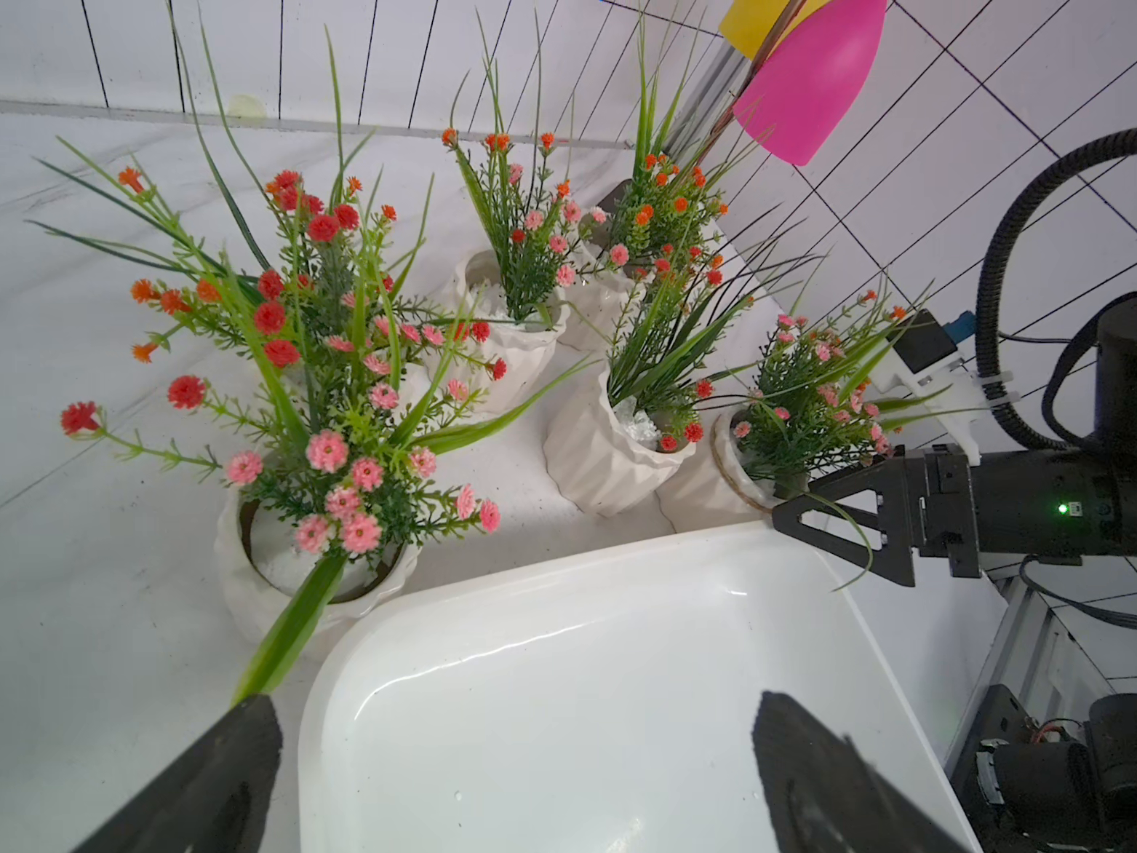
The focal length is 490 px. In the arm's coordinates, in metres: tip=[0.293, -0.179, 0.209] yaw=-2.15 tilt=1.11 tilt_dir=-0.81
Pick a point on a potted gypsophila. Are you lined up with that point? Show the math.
Potted gypsophila: pixel (339, 504)
Where the gripper would land if lowered vertically: (348, 759)
Offset right in the image ≈ -0.035 m
Offset up in the image ≈ 0.055 m
Image right, in the arm's axes = (cos(yaw), sin(yaw)) = (cos(-2.15), sin(-2.15)) = (-0.547, -0.837)
Image up, in the arm's axes = (-sin(yaw), cos(yaw)) = (0.837, -0.547)
Move = offset right × image right + offset up × image up = -0.035 × (-0.547, -0.837) + 0.055 × (0.837, -0.547) = (0.065, -0.001) m
New position = tip + move = (0.293, -0.179) + (0.065, -0.001) = (0.358, -0.180) m
Distance to move = √(0.065² + (-0.001)²) = 0.065 m
Lined up (within 0.02 m)? 0.065 ≥ 0.02, so no
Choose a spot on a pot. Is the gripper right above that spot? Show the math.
Pot: pixel (606, 471)
Where the gripper would land if lowered vertically: (348, 759)
Offset right in the image ≈ 0.135 m
Offset up in the image ≈ 0.155 m
Image right, in the arm's axes = (cos(yaw), sin(yaw)) = (cos(-2.15), sin(-2.15)) = (-0.547, -0.837)
Image up, in the arm's axes = (-sin(yaw), cos(yaw)) = (0.837, -0.547)
Move = offset right × image right + offset up × image up = 0.135 × (-0.547, -0.837) + 0.155 × (0.837, -0.547) = (0.056, -0.198) m
New position = tip + move = (0.293, -0.179) + (0.056, -0.198) = (0.349, -0.377) m
Distance to move = √(0.056² + (-0.198)²) = 0.206 m
Lined up (within 0.02 m)? 0.206 ≥ 0.02, so no
